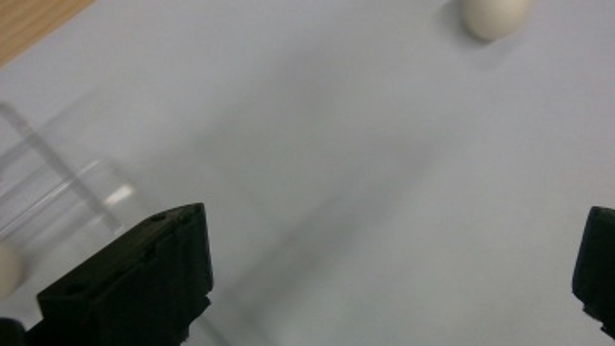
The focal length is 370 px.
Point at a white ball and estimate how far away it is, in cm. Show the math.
Pixel: (494, 17)
Opposite edges: (464, 20), (523, 20)
Size in pixels = 523 - 464 = 59 px
True size ≈ 3.7 cm
Distance = focal length * true size / size in pixels = 370 * 3.7 / 59 = 23.2 cm
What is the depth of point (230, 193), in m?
0.227
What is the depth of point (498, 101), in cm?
25.2
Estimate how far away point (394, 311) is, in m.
0.226
